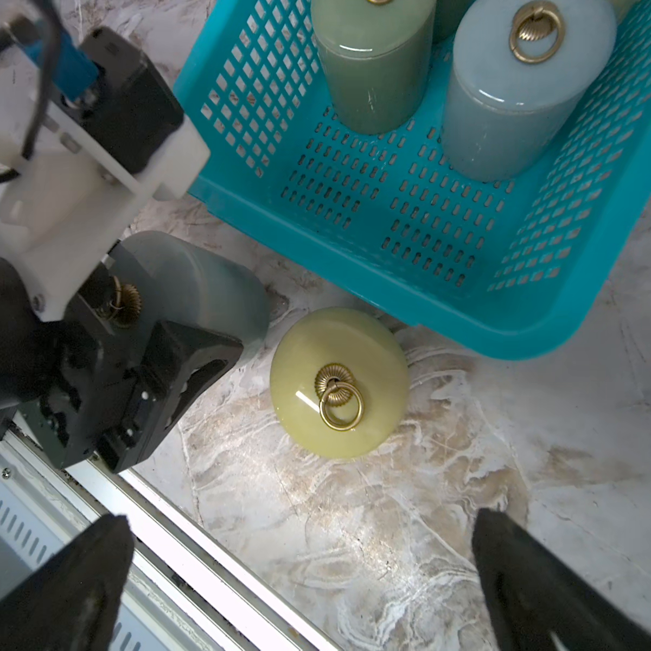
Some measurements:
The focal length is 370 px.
(1) If someone accidentally deleted half the image and the canister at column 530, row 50 survived, which half went, right or left?
Solution: left
(2) Would the teal basket at column 487, row 263 have to move leftward in the picture to reach its centre?
Solution: yes
(3) To keep the canister in the shot while discarding one half, left or right, which half goes?
Solution: left
(4) Which of the image's two halves, left or right, should you print if you want the part of the teal basket at column 487, row 263 in the print?
Solution: right
